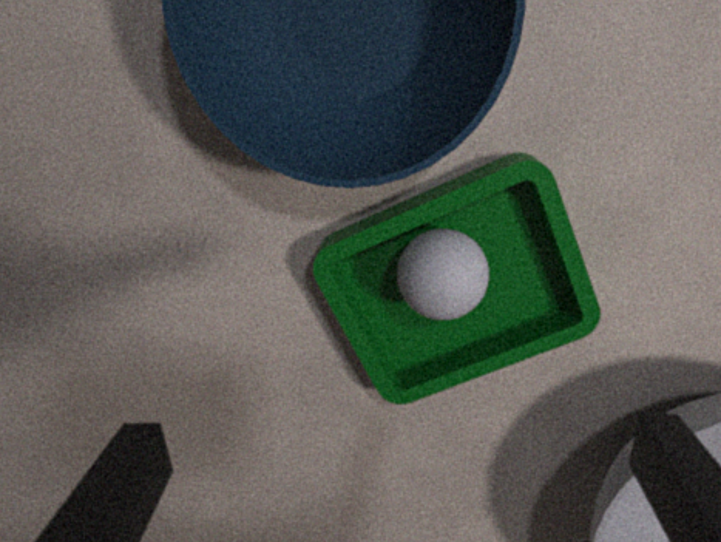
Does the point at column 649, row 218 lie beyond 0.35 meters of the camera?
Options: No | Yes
No
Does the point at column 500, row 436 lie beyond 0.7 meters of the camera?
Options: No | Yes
No
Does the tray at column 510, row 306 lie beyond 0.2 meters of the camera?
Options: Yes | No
Yes
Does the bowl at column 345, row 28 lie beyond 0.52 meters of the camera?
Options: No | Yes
No
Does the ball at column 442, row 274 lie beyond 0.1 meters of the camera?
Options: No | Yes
Yes
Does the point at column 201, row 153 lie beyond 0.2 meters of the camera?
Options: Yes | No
Yes
